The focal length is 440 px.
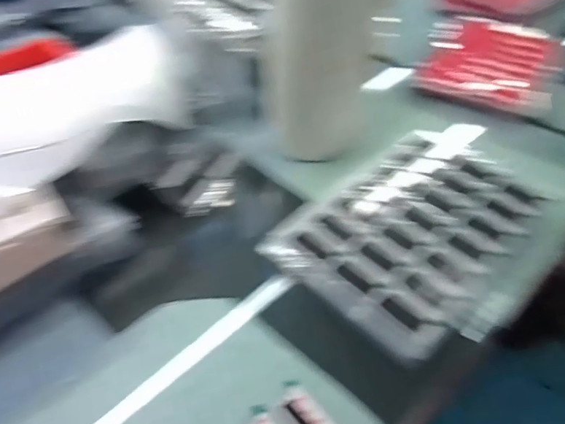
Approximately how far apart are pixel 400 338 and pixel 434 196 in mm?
210

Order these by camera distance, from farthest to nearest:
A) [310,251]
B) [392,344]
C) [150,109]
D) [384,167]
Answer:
1. [384,167]
2. [150,109]
3. [310,251]
4. [392,344]

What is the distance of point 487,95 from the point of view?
0.71 metres

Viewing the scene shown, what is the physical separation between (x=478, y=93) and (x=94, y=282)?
62.9 cm

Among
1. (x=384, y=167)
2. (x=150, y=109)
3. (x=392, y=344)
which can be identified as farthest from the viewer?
(x=384, y=167)

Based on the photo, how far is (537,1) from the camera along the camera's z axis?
966mm

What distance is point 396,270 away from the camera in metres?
0.49

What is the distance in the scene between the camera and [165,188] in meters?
0.58

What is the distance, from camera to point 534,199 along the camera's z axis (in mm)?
560

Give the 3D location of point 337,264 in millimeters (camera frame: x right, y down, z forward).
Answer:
(60, 61, 493)

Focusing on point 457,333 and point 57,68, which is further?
point 57,68

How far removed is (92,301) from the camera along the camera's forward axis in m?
0.53

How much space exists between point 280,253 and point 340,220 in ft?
0.29

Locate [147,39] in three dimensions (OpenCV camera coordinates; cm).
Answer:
(-20.8, -26.0, 67.6)

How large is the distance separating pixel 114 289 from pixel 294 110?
0.35 meters

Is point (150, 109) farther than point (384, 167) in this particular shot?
No

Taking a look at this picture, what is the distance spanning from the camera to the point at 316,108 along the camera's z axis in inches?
24.93

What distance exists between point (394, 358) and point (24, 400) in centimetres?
44.7

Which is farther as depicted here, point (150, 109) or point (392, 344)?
point (150, 109)

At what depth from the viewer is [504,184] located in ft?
1.88

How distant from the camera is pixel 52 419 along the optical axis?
530 millimetres

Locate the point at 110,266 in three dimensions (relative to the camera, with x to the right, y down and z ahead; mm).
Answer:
(-219, 69, 534)

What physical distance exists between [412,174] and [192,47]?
0.38 metres
